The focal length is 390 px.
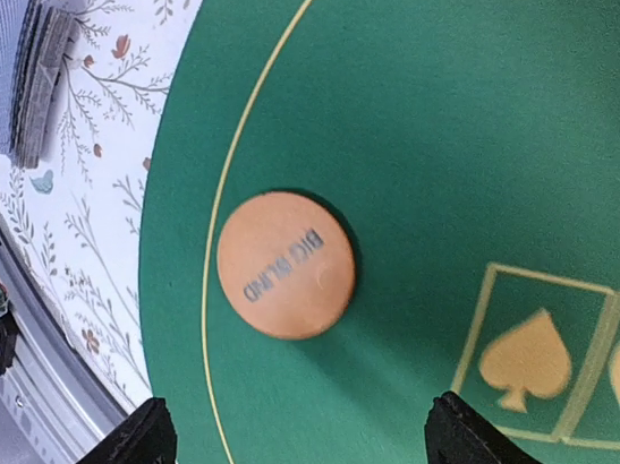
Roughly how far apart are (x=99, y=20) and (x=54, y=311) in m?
0.18

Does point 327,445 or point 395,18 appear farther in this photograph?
point 327,445

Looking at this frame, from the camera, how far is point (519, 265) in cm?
10.1

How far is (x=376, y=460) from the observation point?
0.413 feet

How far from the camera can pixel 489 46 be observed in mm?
95

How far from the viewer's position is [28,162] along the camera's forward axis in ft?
0.52

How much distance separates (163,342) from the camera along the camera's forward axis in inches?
6.04

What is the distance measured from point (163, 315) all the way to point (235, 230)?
2.18 inches

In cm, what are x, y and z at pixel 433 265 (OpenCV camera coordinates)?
(3.7, 1.0, 11.1)

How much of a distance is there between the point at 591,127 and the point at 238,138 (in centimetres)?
11.3

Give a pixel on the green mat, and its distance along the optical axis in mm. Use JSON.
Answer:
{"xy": [418, 99], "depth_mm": 105}

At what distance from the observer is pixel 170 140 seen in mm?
138

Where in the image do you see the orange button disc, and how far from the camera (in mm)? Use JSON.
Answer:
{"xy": [285, 265], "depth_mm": 123}

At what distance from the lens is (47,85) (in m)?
0.15

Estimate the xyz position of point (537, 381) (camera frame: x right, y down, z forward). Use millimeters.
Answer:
(73, 48, 103)

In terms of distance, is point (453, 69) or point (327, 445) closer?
point (453, 69)

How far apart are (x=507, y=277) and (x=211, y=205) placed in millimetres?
101

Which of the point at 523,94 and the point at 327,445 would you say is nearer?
the point at 523,94

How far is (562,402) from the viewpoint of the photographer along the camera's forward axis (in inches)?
3.93
